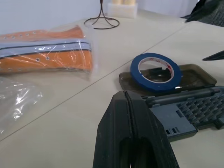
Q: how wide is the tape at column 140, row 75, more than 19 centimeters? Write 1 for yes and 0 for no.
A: 0
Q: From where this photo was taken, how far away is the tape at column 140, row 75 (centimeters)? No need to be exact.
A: Around 29 centimeters.
